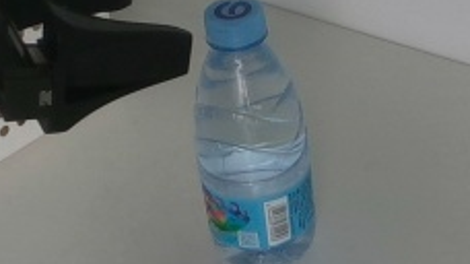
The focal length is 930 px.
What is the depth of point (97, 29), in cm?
39.1
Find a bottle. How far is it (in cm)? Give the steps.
Location: (250, 133)
Edge pixels: (196, 141), (304, 125)
Size in pixels = √((304 − 196)² + (141 − 125)²) = 109 px
Real size ≈ 6.0 cm
Depth = focal length × real size / size in pixels = 930 × 6.0 / 109 = 51.2 cm
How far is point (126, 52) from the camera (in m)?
0.403
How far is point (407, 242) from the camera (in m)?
0.579
